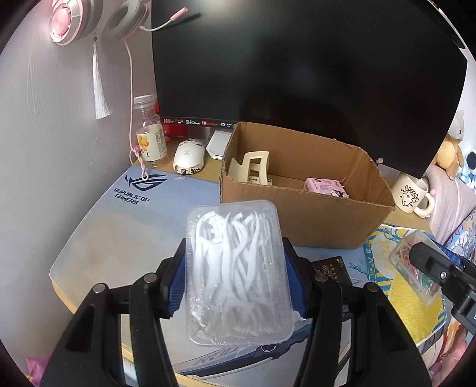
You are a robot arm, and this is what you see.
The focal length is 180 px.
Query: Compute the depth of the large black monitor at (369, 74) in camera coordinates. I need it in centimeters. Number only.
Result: 17.8
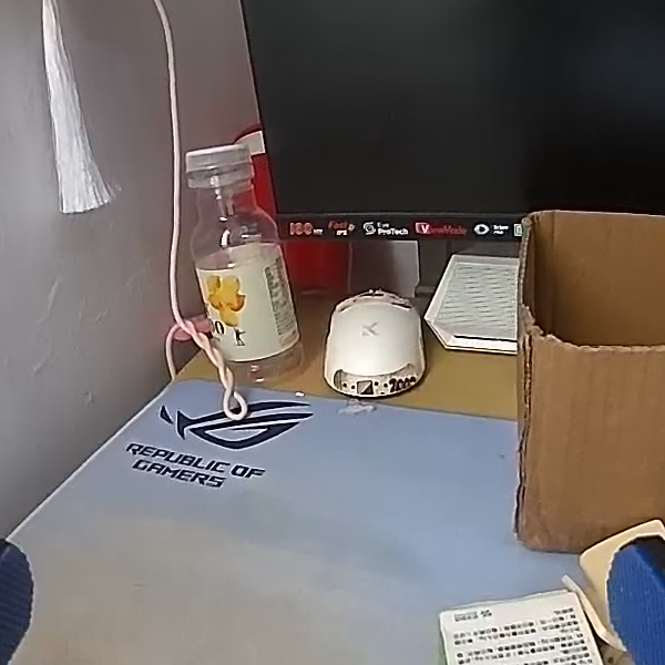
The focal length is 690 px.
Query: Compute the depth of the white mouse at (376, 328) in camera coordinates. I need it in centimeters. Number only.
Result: 42.2
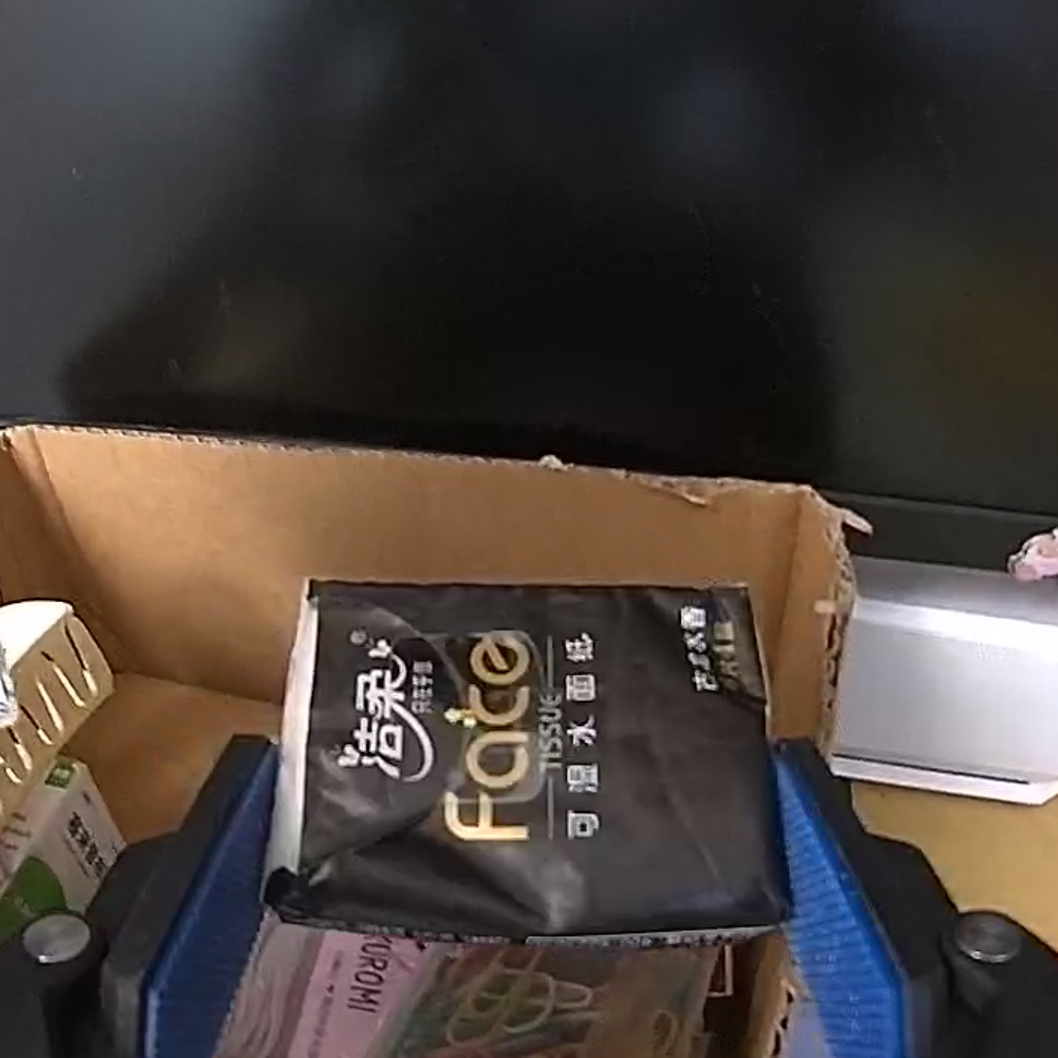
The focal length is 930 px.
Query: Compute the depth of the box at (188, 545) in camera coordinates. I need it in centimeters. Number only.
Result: 25.5
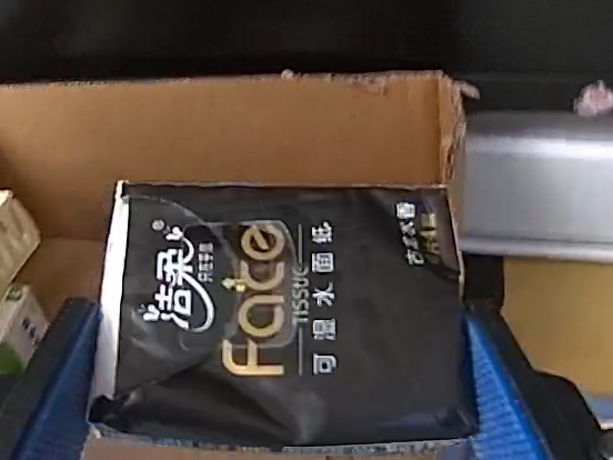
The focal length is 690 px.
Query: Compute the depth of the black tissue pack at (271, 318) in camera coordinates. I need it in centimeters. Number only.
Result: 11.0
